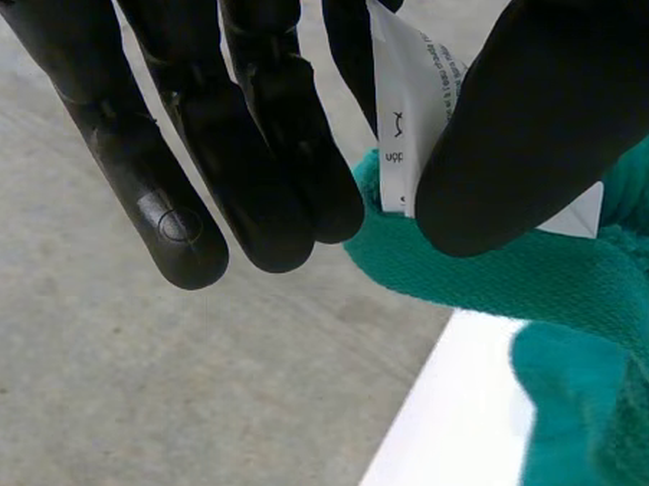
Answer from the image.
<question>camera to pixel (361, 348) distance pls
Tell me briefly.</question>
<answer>Relative to the camera, pixel (361, 348) sits at a depth of 66.6 cm.</answer>
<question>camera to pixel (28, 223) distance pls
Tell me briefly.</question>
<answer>Relative to the camera, pixel (28, 223) sits at a depth of 61.5 cm.</answer>
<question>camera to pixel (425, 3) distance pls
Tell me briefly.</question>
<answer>Relative to the camera, pixel (425, 3) sits at a depth of 80.2 cm.</answer>
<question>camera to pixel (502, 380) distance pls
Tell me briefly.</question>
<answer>Relative to the camera, pixel (502, 380) sits at a depth of 46.4 cm.</answer>
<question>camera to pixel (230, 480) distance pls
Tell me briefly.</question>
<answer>Relative to the camera, pixel (230, 480) sits at a depth of 59.8 cm.</answer>
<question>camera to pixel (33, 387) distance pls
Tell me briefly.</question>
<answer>Relative to the camera, pixel (33, 387) sits at a depth of 57.7 cm.</answer>
